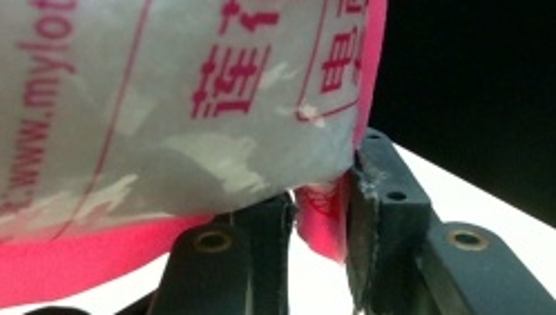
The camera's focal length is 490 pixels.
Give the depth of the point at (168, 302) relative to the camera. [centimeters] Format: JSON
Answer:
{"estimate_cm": 6.0}
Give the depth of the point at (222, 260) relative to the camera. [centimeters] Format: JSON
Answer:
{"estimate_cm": 6.9}
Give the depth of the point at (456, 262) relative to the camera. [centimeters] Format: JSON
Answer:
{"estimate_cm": 6.8}
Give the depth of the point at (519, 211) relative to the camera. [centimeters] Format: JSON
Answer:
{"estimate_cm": 31.4}
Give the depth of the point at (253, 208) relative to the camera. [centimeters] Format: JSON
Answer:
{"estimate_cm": 8.0}
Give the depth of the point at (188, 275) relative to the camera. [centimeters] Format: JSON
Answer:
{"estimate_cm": 6.5}
